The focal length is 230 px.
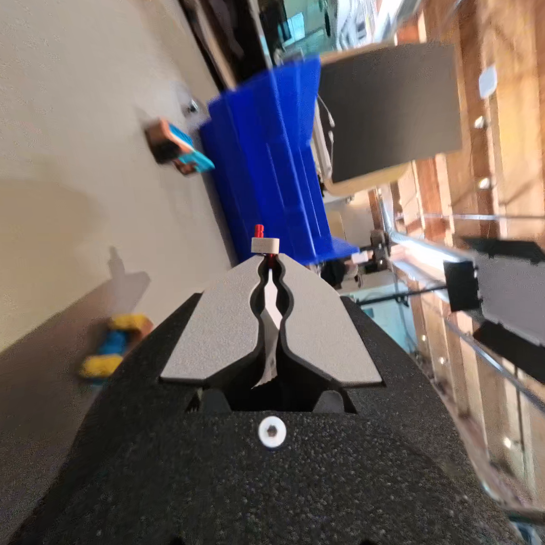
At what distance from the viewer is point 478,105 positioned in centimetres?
340.4

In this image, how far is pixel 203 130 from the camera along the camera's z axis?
0.908 ft

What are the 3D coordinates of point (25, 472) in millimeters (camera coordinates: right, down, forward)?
(-90, 73, 83)

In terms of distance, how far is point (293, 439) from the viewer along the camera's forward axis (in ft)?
0.160

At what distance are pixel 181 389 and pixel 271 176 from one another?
23.9cm

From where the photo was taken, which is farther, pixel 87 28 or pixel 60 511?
pixel 87 28

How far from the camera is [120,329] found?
12.1cm

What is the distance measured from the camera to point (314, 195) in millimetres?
524

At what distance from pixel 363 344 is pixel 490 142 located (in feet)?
16.225

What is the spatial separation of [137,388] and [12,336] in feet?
0.228

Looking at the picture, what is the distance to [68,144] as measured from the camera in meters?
0.125

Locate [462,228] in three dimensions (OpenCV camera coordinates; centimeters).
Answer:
(338.6, -77.5, 406.8)

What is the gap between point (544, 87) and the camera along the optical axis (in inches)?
96.88

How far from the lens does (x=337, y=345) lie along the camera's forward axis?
75mm

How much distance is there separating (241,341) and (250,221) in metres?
0.218

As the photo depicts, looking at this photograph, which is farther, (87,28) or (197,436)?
(87,28)

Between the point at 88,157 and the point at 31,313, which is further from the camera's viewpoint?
the point at 88,157
